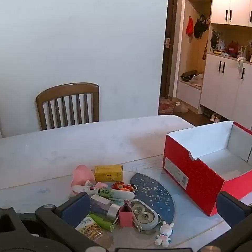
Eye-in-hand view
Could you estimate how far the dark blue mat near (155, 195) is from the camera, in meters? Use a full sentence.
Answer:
Judging by eye, the dark blue mat near (155, 195) is 0.5 m from the camera.
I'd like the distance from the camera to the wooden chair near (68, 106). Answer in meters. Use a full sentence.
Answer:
The distance from the camera to the wooden chair near (68, 106) is 1.4 m.
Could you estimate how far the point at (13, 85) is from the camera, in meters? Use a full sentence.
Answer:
From the viewpoint of this photo, the point at (13, 85) is 1.2 m away.
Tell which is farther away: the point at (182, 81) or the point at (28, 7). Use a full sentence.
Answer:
Comparing the point at (182, 81) with the point at (28, 7), the object at greater depth is the point at (182, 81).
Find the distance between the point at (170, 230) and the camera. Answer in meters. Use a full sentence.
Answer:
In this image, the depth of the point at (170, 230) is roughly 0.3 m.
